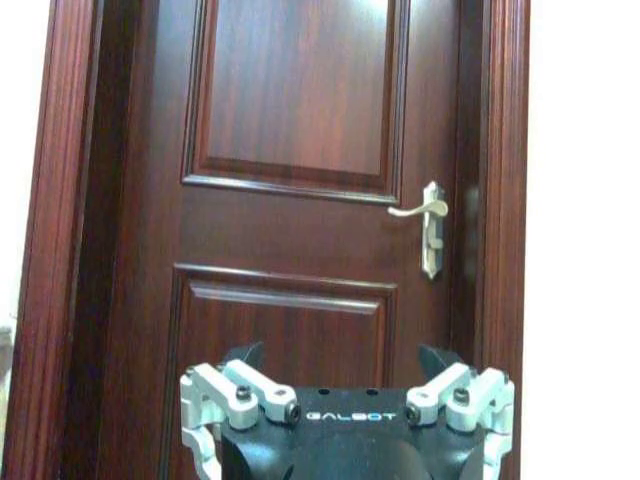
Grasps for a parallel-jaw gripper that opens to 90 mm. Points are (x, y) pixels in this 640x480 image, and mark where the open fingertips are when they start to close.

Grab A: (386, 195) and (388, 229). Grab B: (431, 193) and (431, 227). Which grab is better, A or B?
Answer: B

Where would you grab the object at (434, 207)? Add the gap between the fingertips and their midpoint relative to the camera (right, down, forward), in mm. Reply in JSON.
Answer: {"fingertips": [[415, 200], [415, 222]], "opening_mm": 33, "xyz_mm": [181, -50, 650]}

